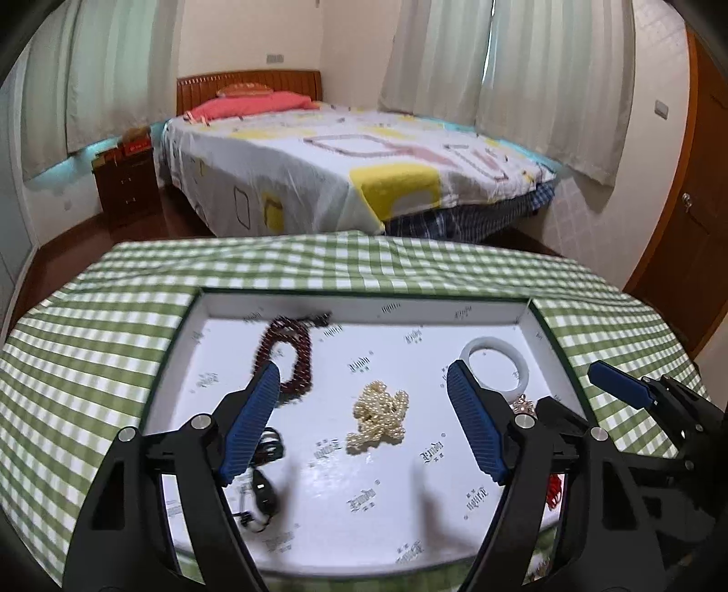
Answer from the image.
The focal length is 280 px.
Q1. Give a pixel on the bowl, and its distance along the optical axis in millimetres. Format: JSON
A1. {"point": null, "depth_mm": null}

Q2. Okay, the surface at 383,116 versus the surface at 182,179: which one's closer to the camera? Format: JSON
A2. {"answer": "surface at 182,179"}

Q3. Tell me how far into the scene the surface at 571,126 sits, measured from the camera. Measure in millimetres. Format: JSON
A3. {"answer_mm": 974}

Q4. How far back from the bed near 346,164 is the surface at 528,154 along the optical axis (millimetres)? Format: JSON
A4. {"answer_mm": 785}

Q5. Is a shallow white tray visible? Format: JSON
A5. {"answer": true}

